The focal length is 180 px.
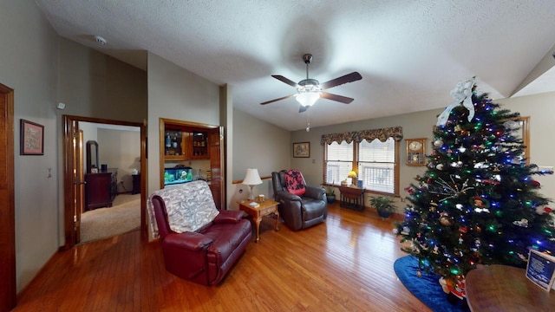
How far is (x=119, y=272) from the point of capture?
6.68ft

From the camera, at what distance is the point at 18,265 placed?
1.67 meters

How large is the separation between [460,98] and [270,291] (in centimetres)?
252

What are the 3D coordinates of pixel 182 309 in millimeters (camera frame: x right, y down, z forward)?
(-837, 1357, 1563)

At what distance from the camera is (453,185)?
1.61m

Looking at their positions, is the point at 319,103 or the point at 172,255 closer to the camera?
the point at 172,255

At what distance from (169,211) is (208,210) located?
53 centimetres

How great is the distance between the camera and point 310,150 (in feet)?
17.4

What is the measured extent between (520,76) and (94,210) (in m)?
7.64

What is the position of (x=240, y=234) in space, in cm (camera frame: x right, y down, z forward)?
(-45, 96, 218)

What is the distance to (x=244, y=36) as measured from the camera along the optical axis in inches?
80.2

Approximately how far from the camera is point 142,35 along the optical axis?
224 cm

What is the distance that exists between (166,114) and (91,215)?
2.98 m

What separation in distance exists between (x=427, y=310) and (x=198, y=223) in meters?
2.51

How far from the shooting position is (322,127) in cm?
500

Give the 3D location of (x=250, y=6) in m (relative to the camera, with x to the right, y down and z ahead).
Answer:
(-0.26, -1.40, 1.66)

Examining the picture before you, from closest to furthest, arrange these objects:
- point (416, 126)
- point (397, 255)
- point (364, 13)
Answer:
point (364, 13)
point (397, 255)
point (416, 126)

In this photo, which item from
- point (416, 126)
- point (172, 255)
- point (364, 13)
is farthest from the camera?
point (416, 126)

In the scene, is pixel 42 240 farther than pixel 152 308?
Yes

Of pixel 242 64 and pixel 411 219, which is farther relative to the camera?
pixel 242 64

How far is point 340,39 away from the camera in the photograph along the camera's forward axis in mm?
1877

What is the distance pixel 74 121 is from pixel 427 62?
475 centimetres

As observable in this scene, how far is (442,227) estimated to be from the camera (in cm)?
158
